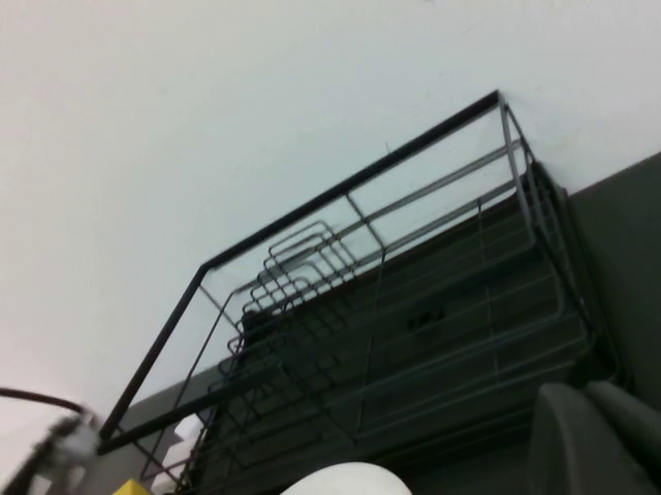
* **distance from camera to the spot at pixel <341, 268> (cm):** 74.0
* **distance from camera to the spot at pixel <531, 72> (cm):** 59.3
* **distance from camera to the spot at pixel <281, 105> (cm):** 65.2
* **distance from camera to the spot at pixel <439, 278> (cm):** 60.9
* **distance from camera to the spot at pixel <344, 320> (cm):** 64.8
